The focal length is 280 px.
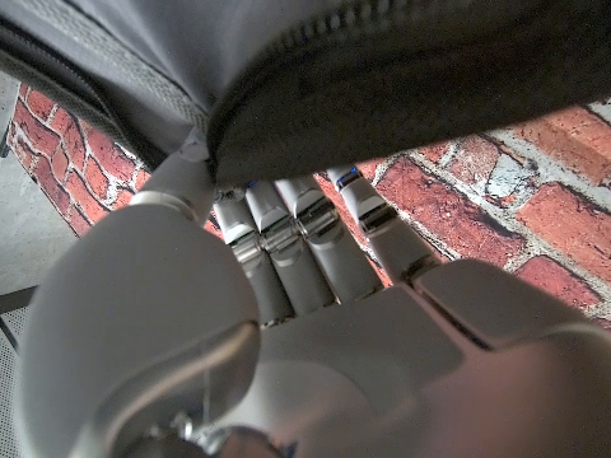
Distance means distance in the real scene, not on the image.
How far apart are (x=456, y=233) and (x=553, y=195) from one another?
10.7 centimetres

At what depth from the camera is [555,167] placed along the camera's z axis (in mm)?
362

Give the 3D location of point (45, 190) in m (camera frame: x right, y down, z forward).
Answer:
(-0.662, -0.091, 0.668)

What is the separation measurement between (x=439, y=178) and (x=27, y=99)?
938mm

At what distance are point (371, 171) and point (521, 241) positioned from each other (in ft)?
0.67

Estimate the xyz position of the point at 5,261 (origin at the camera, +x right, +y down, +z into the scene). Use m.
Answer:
(-1.116, 0.111, 0.961)

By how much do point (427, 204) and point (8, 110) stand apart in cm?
101.9

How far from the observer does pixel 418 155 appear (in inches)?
15.96

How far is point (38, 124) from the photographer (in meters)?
0.65

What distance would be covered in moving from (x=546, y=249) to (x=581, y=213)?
50 millimetres

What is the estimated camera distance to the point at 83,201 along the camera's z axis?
60.4 centimetres

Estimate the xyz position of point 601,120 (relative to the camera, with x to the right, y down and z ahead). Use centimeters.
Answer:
(32.7, -11.1, 34.8)

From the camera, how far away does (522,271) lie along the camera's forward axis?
0.39 m

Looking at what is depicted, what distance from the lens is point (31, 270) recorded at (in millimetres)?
1080

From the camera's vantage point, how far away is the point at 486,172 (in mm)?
383

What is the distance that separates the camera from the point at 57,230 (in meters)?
1.06

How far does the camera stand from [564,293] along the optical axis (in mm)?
378

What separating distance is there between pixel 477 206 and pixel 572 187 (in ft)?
0.31
